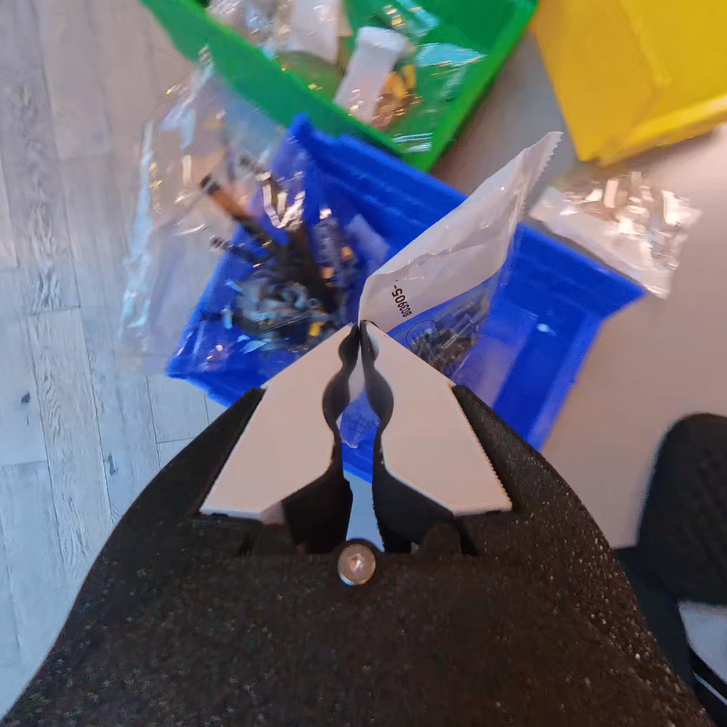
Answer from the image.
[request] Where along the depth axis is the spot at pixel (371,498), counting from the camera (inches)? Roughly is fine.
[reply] 13 inches
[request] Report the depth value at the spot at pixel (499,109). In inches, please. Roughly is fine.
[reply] 13 inches
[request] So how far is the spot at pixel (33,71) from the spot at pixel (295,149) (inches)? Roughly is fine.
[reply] 57 inches
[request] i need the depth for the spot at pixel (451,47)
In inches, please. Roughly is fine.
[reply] 13 inches
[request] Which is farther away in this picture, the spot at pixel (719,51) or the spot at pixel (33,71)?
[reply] the spot at pixel (33,71)
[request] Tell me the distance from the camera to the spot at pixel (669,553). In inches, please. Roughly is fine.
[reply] 12 inches
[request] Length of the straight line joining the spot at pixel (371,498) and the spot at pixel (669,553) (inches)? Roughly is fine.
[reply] 12 inches
